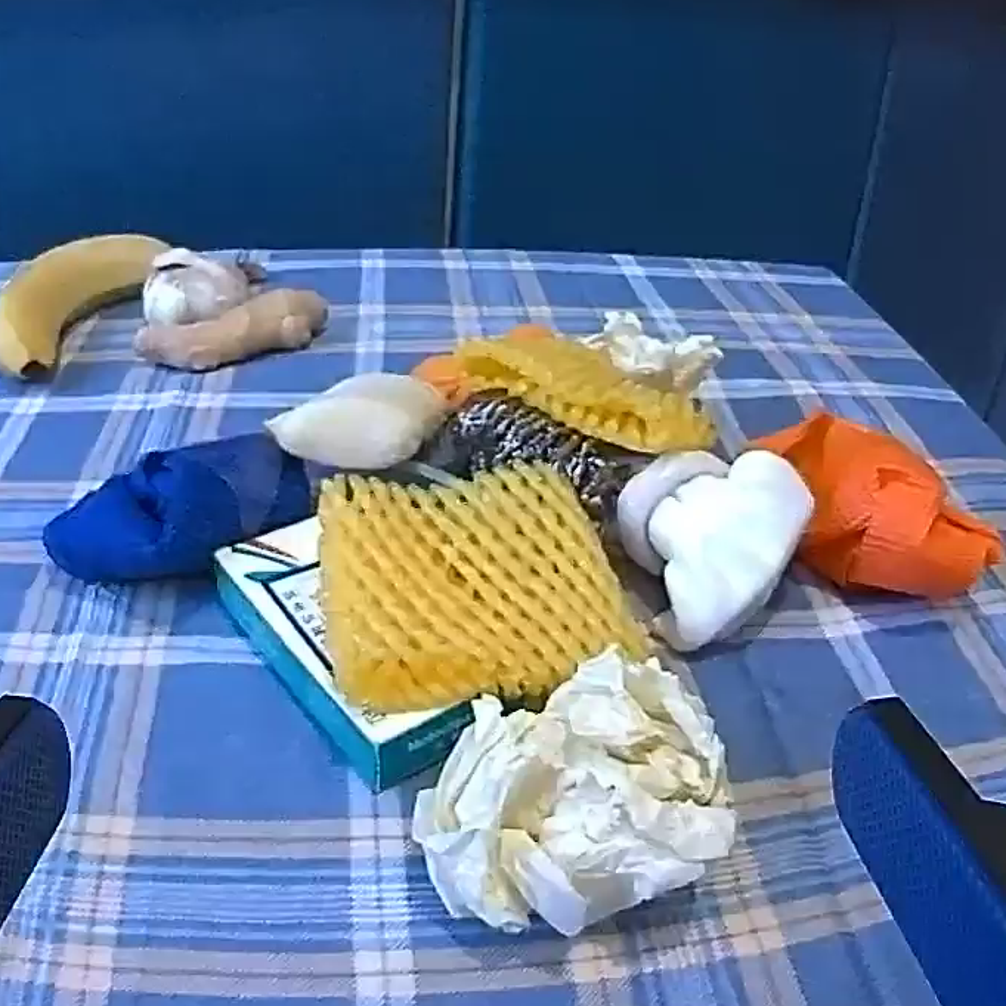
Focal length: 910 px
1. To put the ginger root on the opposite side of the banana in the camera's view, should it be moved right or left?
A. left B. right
A
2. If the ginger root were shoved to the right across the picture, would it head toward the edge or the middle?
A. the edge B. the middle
B
